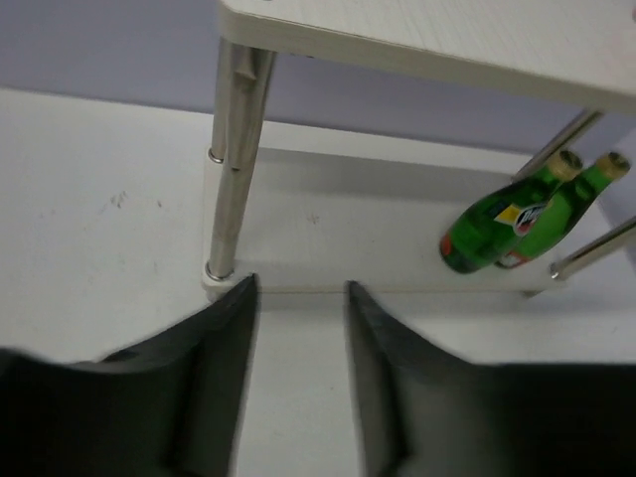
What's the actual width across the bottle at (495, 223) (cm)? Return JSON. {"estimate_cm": 5.2}
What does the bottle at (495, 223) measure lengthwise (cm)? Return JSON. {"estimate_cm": 18.3}
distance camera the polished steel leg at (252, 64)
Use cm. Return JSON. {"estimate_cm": 19.4}
